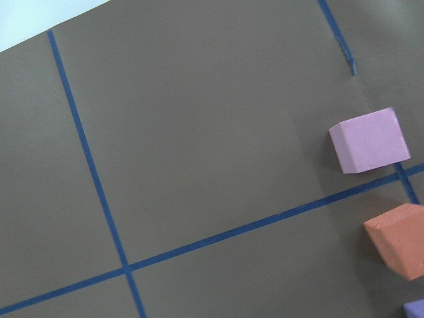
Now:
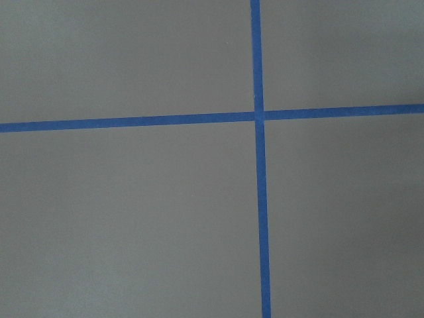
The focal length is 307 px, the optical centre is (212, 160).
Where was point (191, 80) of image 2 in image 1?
[73, 256]
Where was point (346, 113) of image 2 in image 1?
[182, 250]
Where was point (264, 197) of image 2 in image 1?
out of view
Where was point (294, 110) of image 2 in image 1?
[146, 258]
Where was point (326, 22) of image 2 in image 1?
[150, 190]
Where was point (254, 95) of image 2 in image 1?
[117, 255]
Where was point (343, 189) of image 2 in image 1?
[198, 307]
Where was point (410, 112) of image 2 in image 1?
[226, 236]
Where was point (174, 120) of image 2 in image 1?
[70, 288]
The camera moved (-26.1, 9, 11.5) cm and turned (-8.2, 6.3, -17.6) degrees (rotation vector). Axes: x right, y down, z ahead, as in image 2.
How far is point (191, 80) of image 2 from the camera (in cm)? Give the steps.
In image 1: (73, 256)
Lens distortion: small
With the camera's turn undone = (73, 256) rotated by (8.2, -6.3, 17.6) degrees = (17, 162)
Disparity in x = 17 - 191 = -174 px
Pixels from centre = 17 - 212 = -195 px
Depth = (focal length · move right - pixels from centre · move ahead) / disparity = (307 · (-26.1) - (-195) · 11.5) / (-174) = (-8012.7 - (-2242.5)) / (-174) = -5770.2 / (-174) = 33.2 cm
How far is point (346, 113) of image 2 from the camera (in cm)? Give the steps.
In image 1: (182, 250)
Lens distortion: small
With the camera's turn undone = (182, 250) rotated by (8.2, -6.3, 17.6) degrees = (130, 188)
Disparity in x = 130 - 346 = -216 px
Pixels from centre = 130 - 212 = -82 px
Depth = (focal length · move right - pixels from centre · move ahead) / disparity = (307 · (-26.1) - (-82) · 11.5) / (-216) = (-8012.7 - (-943)) / (-216) = -7069.7 / (-216) = 32.7 cm
